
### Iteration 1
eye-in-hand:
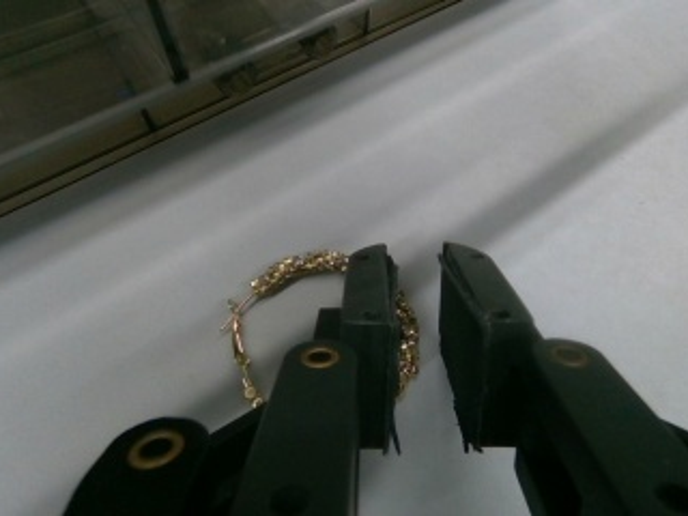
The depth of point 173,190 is 0.128 metres.

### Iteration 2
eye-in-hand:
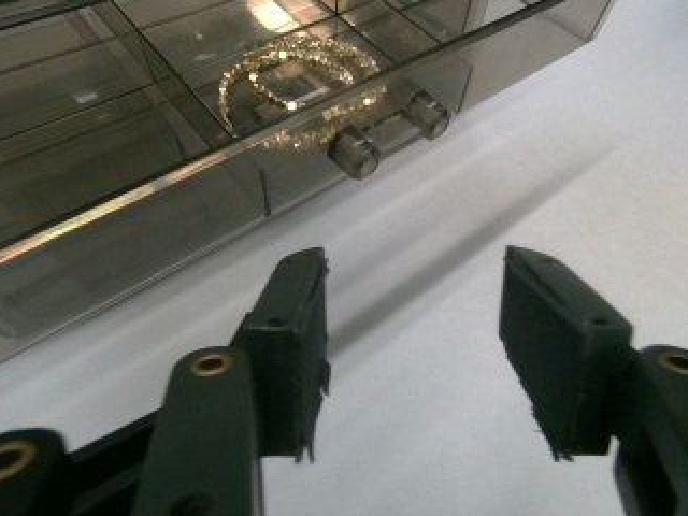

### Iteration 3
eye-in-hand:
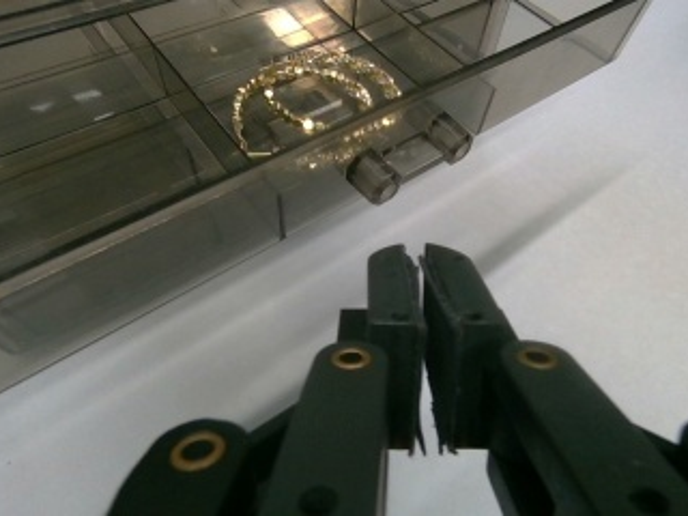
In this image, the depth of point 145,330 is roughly 0.181 metres.
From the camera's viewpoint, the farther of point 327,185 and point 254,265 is point 254,265.
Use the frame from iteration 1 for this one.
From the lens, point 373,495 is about 0.098 metres away.

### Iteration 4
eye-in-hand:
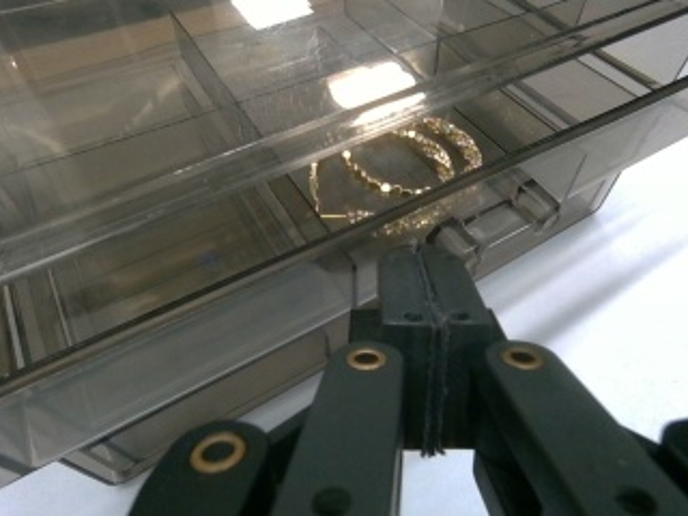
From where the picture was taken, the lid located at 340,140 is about 0.091 metres away.
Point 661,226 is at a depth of 0.222 metres.
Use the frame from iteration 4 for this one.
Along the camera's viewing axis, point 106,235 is 0.076 metres out.

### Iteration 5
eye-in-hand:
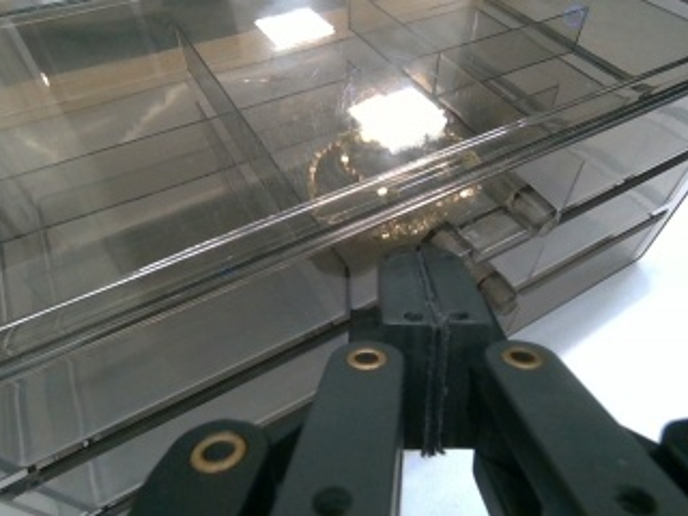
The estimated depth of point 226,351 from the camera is 0.105 metres.
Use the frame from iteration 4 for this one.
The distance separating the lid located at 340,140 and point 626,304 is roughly 0.168 metres.
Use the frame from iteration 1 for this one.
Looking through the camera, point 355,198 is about 0.129 metres away.
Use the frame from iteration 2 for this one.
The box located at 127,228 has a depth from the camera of 0.094 metres.
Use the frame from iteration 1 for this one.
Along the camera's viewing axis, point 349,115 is 0.141 metres out.
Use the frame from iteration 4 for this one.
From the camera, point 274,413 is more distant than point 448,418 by 0.091 metres.
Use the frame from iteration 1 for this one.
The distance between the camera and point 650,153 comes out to 0.137 metres.
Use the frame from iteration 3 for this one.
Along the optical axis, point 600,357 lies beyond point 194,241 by 0.082 metres.
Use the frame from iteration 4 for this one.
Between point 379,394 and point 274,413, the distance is 0.117 metres.
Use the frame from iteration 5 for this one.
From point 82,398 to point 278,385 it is 0.037 metres.
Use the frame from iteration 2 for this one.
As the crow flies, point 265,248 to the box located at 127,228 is 0.110 metres.
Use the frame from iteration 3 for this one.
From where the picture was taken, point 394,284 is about 0.090 metres away.
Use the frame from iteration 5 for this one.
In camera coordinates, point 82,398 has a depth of 0.091 metres.
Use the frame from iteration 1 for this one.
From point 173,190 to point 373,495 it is 0.091 metres.
